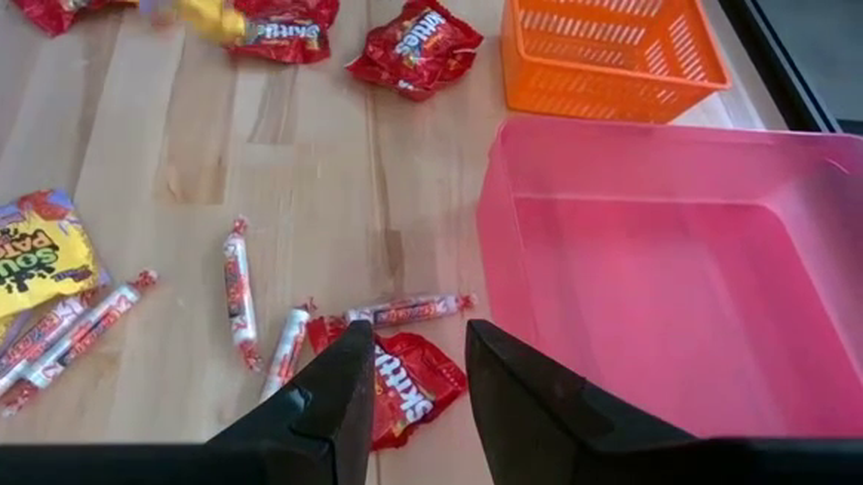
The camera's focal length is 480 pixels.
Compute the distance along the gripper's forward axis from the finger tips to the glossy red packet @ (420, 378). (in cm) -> around 11.6 cm
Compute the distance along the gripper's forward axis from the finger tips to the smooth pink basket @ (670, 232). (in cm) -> around 22.7 cm
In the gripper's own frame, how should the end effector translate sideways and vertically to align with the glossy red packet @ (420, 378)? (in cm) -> right by 0.7 cm; down by 8.7 cm
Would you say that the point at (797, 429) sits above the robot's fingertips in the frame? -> no
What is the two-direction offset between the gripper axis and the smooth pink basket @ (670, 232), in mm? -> right by 188 mm; down by 41 mm
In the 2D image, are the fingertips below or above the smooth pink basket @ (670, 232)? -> below
